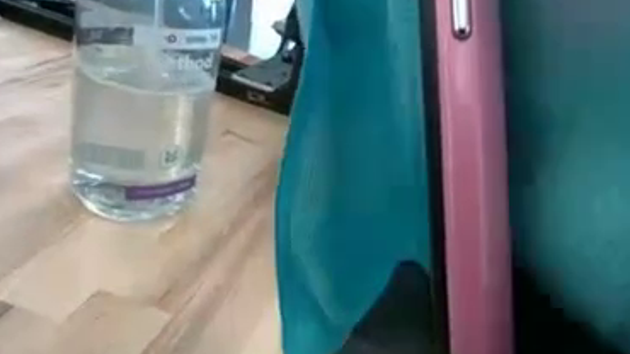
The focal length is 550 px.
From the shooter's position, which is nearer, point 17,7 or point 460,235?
point 460,235

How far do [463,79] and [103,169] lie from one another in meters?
0.34

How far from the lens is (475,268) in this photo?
68 millimetres

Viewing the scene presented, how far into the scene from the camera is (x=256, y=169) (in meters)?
0.50

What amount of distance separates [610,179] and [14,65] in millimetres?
615

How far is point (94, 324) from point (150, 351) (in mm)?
34

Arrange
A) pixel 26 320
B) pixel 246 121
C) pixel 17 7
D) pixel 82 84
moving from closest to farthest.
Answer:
pixel 26 320 < pixel 82 84 < pixel 246 121 < pixel 17 7

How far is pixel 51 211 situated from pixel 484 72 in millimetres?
372

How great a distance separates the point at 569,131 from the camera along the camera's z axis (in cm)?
8.8

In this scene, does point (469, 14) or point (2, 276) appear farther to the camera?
point (2, 276)

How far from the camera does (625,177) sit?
0.09 m

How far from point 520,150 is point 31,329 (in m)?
0.28

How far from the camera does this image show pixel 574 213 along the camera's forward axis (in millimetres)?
88

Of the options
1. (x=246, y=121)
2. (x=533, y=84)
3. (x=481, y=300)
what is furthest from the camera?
(x=246, y=121)

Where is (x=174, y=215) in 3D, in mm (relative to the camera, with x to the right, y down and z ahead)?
(-97, 28, 412)

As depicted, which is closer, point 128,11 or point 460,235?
point 460,235

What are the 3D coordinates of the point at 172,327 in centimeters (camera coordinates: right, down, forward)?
(-7.5, 8.2, 31.2)

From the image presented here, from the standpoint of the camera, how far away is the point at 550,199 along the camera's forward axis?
0.294 feet

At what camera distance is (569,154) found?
8.8 cm

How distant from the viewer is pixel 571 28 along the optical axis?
0.09 meters

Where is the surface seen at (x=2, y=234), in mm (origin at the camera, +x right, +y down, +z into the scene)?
(-181, 34, 355)

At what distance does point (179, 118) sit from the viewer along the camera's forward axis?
37.5 centimetres
